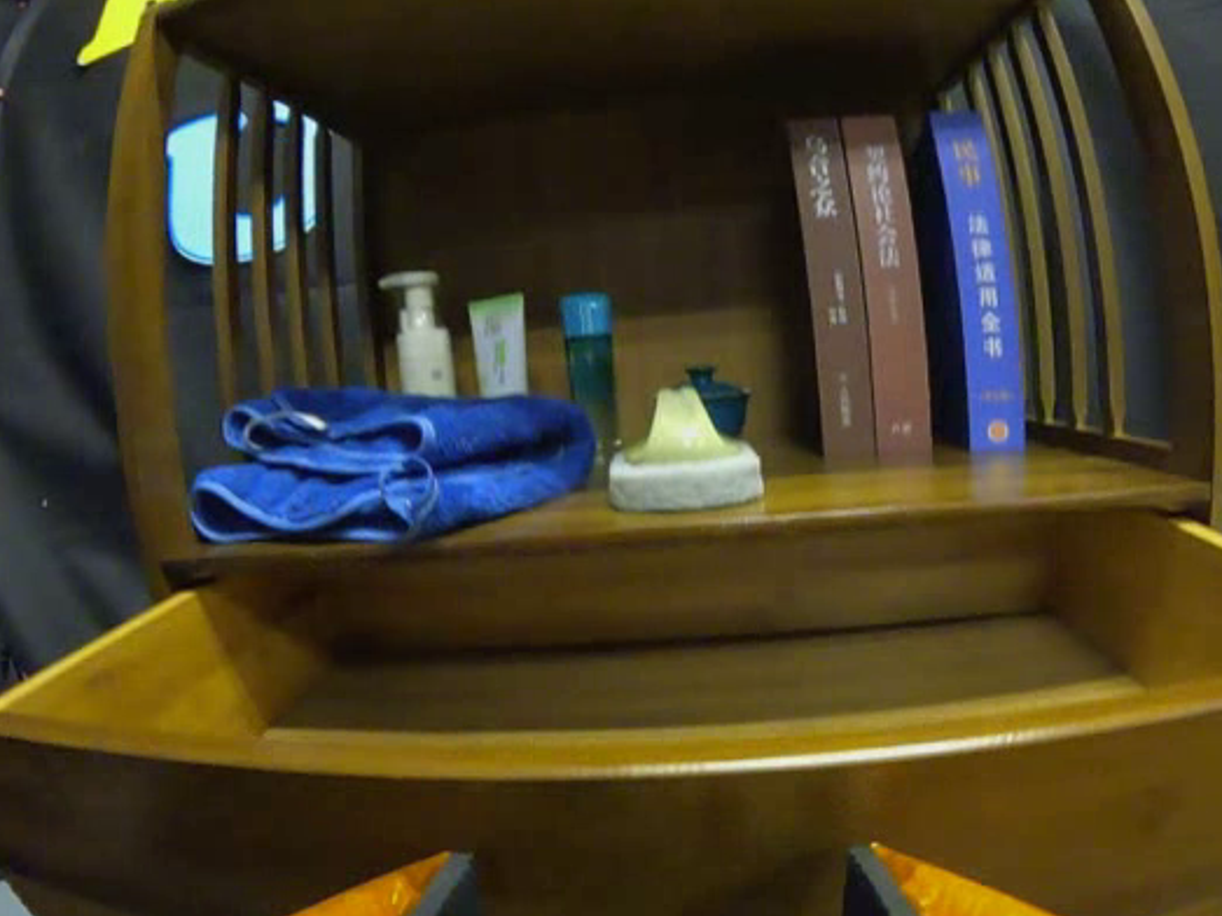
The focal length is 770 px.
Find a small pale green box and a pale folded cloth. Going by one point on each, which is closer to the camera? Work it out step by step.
Small pale green box: at (498, 344), depth ~ 55.6 cm
Pale folded cloth: at (685, 461), depth ~ 35.1 cm
Depths: 35.1 < 55.6
Answer: pale folded cloth
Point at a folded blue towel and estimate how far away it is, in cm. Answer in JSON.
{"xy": [386, 466], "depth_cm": 34.6}
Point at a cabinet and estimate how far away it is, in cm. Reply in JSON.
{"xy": [671, 272], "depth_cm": 62.0}
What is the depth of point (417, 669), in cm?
46.6
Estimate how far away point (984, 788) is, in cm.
13.0
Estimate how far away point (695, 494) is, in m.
0.348
